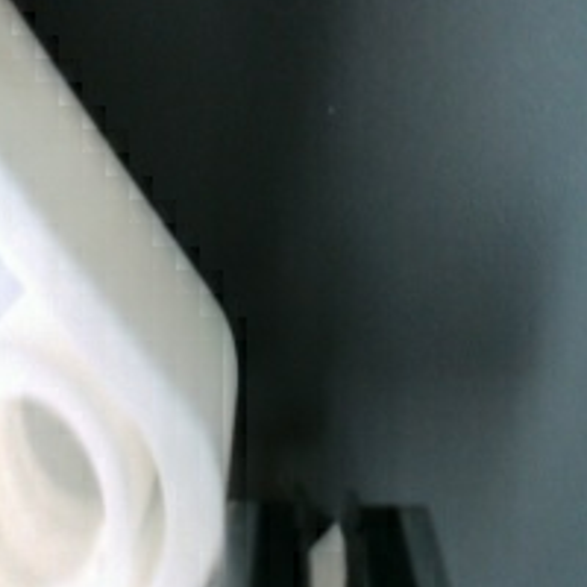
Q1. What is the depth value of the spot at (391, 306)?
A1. ~0.101 metres

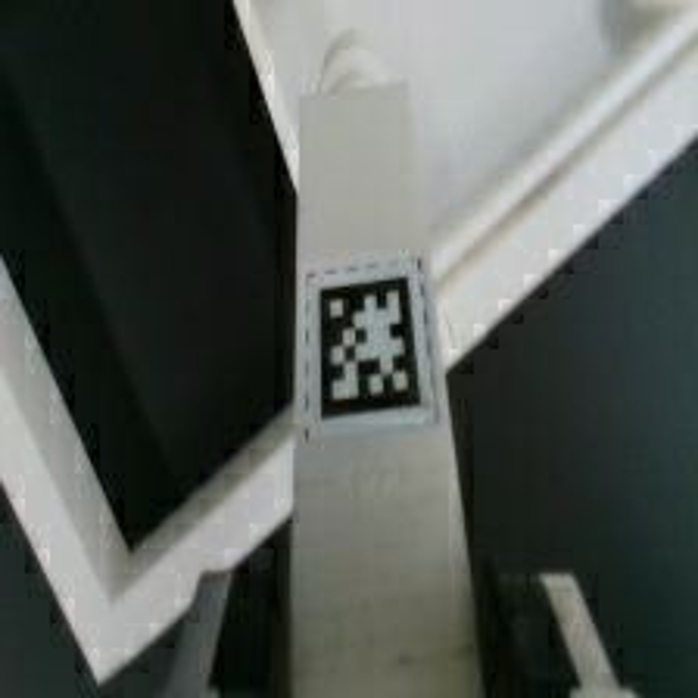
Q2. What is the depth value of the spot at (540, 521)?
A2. ~0.296 metres

